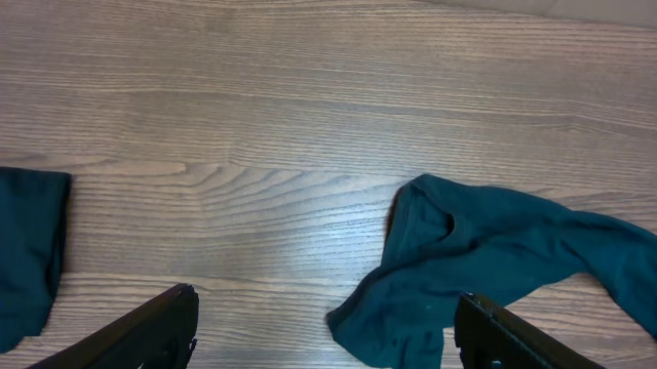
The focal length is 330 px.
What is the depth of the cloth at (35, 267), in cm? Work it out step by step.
Actual size ≈ 15.6 cm
Endpoints: (35, 171), (35, 334)
Size in pixels = 334 - 171 = 163 px
Depth = focal length * actual size / size in pixels = 330 * 15.6 / 163 = 31.6 cm
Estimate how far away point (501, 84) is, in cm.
44.5
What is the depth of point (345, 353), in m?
0.350
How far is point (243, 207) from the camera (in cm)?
37.2
